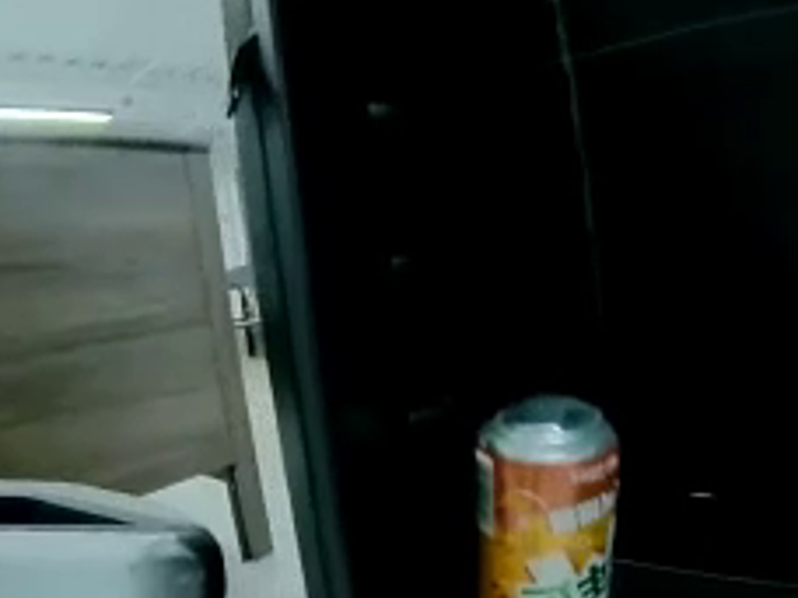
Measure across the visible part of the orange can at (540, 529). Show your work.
Physical span: about 5.9 cm
Edge pixels: (477, 529), (614, 529)
Apparent span = 614 - 477 = 137 px
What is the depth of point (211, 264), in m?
0.934
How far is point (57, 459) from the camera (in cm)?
71.9
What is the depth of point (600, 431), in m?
0.208
